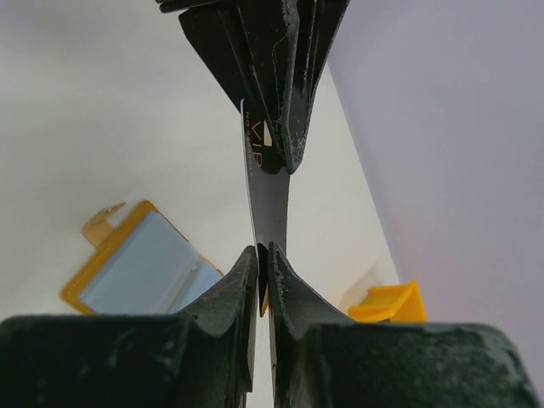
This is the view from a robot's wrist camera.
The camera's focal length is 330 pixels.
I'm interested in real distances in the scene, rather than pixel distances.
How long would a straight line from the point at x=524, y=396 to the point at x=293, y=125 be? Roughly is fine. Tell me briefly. About 14cm apart.
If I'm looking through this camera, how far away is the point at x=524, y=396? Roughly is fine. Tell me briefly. About 3cm from the camera.
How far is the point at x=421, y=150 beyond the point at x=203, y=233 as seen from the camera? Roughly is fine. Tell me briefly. Roughly 33cm.
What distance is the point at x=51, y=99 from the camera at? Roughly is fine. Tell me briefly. The point at x=51, y=99 sits about 26cm away.
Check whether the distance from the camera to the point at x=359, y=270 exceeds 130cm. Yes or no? No
